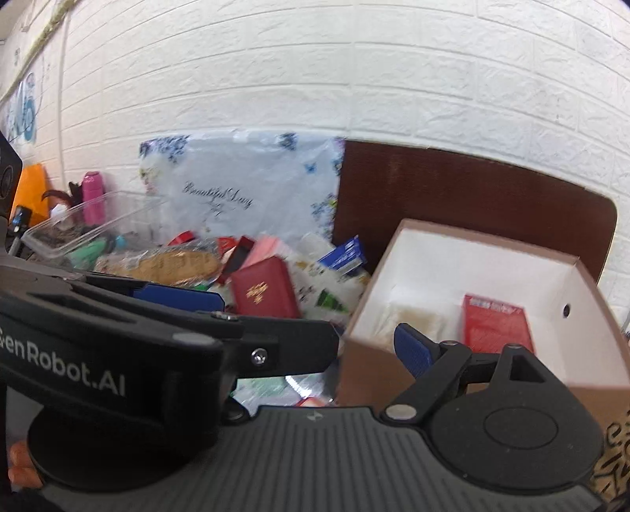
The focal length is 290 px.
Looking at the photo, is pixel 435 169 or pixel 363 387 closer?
pixel 363 387

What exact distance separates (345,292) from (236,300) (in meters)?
0.137

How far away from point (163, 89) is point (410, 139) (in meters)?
0.527

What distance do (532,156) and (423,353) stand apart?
44.7 centimetres

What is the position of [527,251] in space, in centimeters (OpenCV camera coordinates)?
(31.4, -0.8, 35.5)

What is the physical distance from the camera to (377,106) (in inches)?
16.31

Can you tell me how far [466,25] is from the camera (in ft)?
1.006

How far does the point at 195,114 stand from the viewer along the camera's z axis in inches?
20.19

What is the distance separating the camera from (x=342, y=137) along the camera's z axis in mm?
427

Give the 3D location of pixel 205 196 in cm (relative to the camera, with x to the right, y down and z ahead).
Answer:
(-22.2, -12.1, 55.1)

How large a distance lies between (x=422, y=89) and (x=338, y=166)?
0.187 metres

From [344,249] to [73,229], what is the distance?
0.619 meters

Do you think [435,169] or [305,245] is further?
[305,245]

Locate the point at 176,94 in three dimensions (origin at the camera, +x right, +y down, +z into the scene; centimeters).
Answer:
(-29.6, -34.6, 50.5)

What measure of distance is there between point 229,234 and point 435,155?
1.335ft

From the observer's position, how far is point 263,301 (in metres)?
0.331

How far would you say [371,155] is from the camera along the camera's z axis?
0.419 m

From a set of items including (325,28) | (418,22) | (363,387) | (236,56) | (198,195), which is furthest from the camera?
(198,195)

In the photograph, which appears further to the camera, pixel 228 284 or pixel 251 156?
pixel 251 156

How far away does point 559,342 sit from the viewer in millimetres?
319

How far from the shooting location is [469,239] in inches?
15.34

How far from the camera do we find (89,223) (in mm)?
575

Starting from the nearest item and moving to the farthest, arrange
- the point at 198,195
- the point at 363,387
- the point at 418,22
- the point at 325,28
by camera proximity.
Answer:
the point at 363,387 → the point at 418,22 → the point at 325,28 → the point at 198,195
